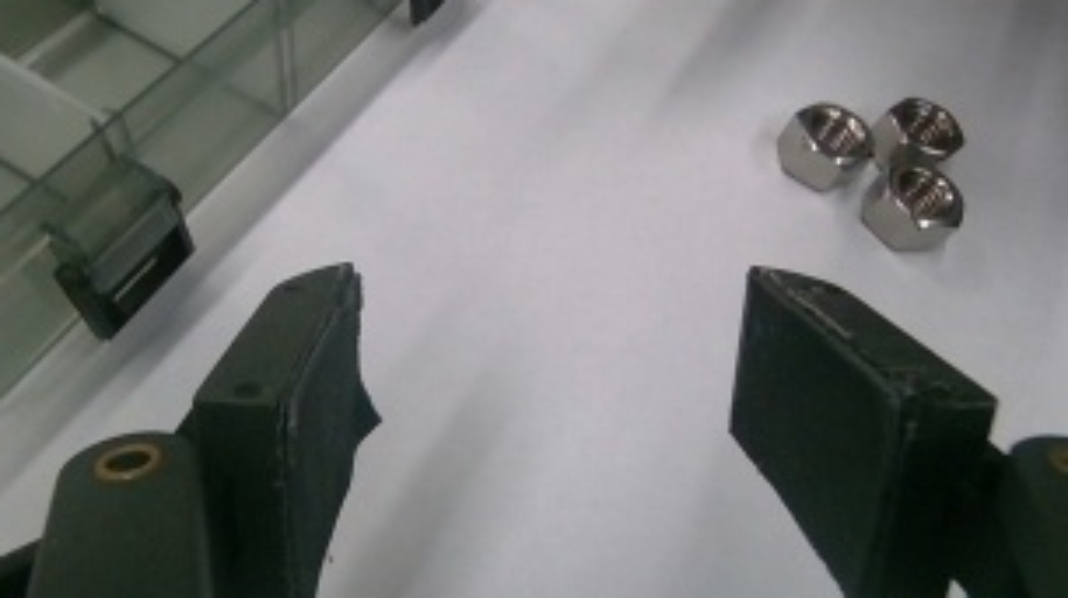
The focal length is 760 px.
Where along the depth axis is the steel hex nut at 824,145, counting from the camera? 202 millimetres
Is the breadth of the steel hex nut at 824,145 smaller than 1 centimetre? no
